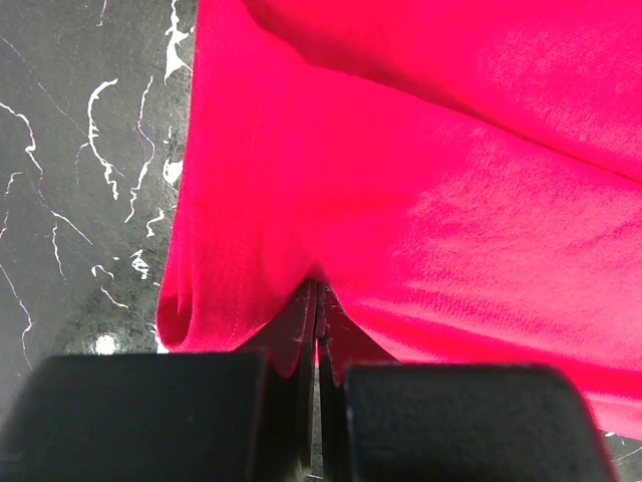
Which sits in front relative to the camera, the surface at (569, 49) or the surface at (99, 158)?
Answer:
surface at (569, 49)
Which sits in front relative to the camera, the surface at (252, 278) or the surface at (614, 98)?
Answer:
surface at (614, 98)
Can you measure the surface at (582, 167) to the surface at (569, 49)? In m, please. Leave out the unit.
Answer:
0.035
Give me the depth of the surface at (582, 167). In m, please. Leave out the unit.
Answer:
0.117
